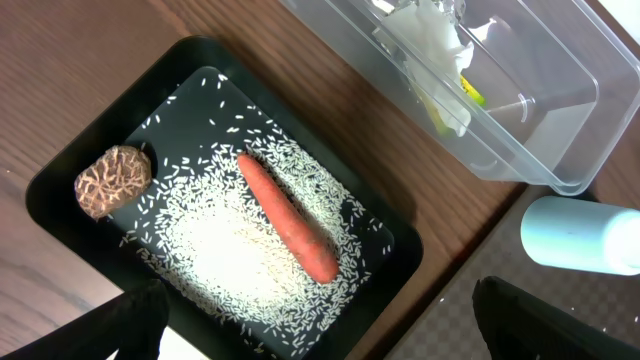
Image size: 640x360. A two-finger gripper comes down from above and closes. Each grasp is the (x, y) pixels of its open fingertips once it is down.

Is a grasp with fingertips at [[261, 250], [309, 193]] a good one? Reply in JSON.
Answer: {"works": true}

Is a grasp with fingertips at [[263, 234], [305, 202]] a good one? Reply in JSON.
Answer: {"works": true}

